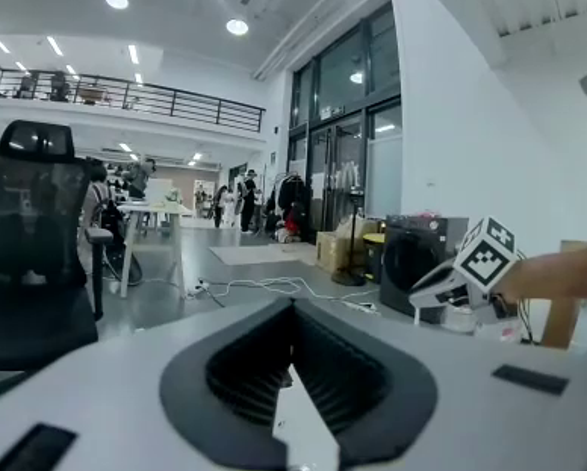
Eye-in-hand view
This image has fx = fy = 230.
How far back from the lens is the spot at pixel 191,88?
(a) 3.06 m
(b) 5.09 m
b
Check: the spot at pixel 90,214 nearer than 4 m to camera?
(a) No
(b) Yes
b
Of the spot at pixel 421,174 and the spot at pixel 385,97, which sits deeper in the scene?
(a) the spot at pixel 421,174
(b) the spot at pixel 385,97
b
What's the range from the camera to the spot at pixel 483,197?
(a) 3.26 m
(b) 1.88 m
b
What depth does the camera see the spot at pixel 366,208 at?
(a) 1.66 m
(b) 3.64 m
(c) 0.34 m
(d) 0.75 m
b
